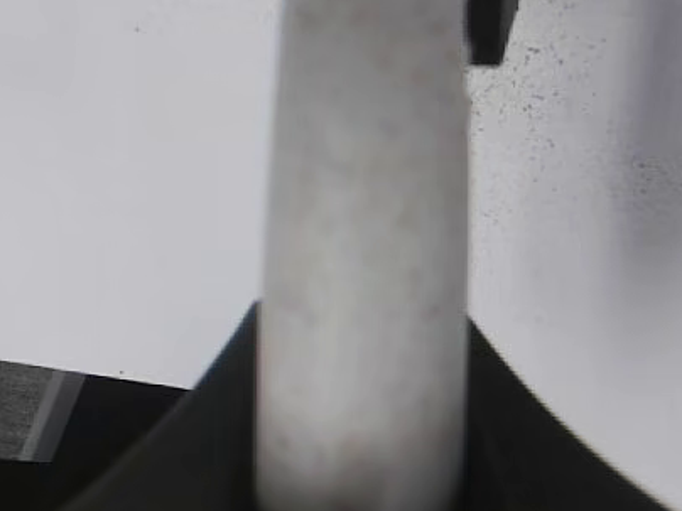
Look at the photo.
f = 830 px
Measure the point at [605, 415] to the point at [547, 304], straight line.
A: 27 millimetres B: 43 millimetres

B

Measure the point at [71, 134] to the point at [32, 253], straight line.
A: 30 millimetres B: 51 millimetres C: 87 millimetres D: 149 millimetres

B

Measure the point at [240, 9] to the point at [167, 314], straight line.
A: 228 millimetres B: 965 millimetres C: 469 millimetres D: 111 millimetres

D

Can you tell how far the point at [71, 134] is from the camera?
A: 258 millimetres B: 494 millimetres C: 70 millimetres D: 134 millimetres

A

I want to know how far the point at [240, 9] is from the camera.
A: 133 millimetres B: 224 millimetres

B

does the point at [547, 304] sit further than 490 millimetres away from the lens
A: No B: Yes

A

